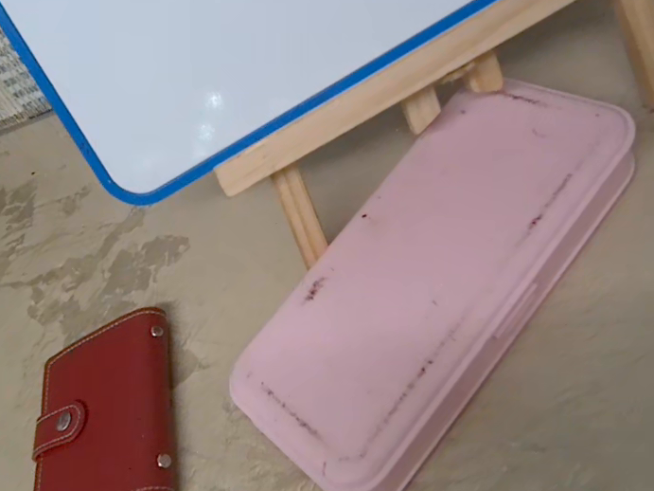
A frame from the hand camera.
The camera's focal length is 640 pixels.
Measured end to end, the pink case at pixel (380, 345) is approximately 200 millimetres.
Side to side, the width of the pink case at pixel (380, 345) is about 89 millimetres.
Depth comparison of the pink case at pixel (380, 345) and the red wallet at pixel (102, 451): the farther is the red wallet.
